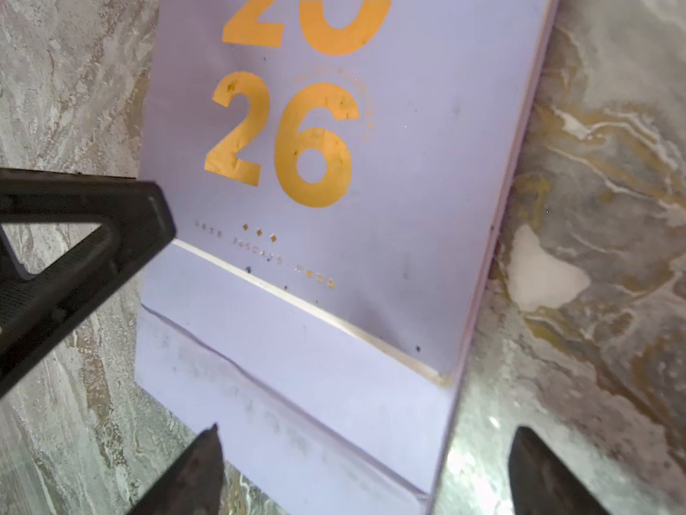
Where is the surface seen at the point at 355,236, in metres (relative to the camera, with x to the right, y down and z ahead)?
(0.004, -0.006, 0.122)

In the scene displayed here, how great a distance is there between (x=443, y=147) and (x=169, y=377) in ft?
0.541

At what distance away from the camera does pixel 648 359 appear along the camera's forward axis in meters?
0.096

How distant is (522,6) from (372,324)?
0.090 meters

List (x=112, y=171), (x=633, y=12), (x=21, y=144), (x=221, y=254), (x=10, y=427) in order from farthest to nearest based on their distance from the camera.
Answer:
(x=10, y=427) → (x=21, y=144) → (x=112, y=171) → (x=221, y=254) → (x=633, y=12)

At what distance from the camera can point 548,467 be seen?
8.1cm

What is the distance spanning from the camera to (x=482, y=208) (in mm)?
103

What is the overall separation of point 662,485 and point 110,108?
263 mm

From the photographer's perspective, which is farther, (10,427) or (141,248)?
(10,427)

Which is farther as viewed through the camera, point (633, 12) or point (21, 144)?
point (21, 144)

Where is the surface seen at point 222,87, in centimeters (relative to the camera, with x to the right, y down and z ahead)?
(-4.4, -6.0, 14.9)

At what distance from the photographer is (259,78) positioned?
13.8 centimetres

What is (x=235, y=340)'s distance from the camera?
17.2 centimetres

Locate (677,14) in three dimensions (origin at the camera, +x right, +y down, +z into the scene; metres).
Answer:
(0.076, -0.052, 0.085)

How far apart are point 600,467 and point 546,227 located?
5.7 cm

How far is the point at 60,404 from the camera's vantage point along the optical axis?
0.268 m

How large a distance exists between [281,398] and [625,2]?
15.7cm

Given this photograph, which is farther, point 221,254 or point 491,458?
point 221,254

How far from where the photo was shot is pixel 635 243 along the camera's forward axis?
9.4 cm

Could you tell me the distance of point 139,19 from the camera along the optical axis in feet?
0.644

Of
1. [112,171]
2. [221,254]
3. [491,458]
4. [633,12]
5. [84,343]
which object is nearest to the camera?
[633,12]

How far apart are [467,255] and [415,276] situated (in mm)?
15

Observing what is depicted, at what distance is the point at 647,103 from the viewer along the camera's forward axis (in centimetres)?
9.0
